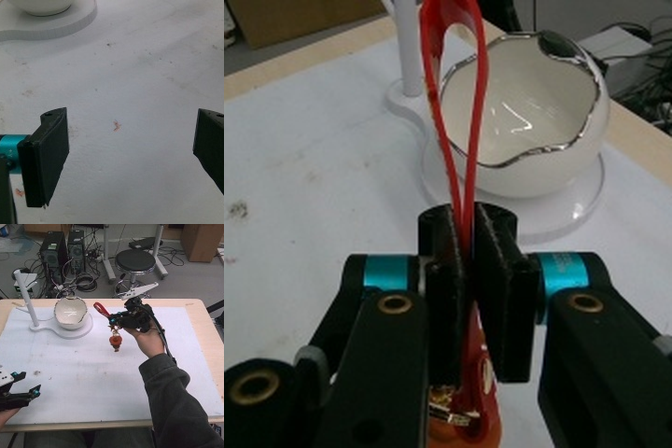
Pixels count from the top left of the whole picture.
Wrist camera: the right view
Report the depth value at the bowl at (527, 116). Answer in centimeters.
roughly 37.4 cm
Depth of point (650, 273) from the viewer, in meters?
roughly 0.323 m
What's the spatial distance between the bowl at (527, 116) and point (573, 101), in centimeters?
roughly 5.3 cm
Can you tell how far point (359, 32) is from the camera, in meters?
roughly 0.572 m
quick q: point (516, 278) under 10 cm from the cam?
yes
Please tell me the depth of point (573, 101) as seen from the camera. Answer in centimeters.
roughly 32.9 cm
